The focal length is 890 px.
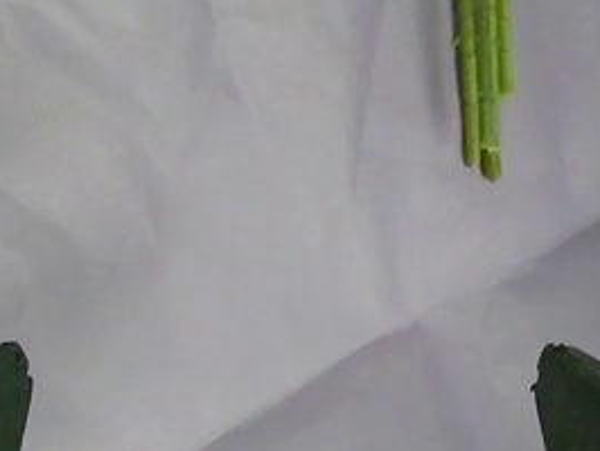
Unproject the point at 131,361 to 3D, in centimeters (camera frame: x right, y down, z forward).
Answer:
(-4.7, 3.8, 23.9)

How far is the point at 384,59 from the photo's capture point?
0.28 metres

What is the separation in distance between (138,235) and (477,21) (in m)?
0.14

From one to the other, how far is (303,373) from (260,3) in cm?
11.4

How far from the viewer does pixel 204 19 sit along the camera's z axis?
0.23 metres

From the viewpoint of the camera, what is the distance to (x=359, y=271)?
28.7cm

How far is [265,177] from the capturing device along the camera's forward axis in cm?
25.5

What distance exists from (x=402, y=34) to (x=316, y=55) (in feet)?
0.12

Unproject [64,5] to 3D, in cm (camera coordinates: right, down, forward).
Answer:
(-5.6, -5.1, 20.8)

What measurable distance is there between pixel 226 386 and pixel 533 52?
162mm

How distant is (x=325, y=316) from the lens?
0.28 m

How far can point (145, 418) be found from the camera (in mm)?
244

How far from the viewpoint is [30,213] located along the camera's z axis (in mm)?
213

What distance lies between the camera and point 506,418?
341mm

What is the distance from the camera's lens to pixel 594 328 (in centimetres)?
36.5

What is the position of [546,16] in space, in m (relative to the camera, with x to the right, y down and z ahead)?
(0.087, -0.074, 0.320)

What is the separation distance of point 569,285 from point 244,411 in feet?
0.51

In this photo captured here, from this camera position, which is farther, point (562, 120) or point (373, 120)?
point (562, 120)

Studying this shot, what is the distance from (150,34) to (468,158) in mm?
131
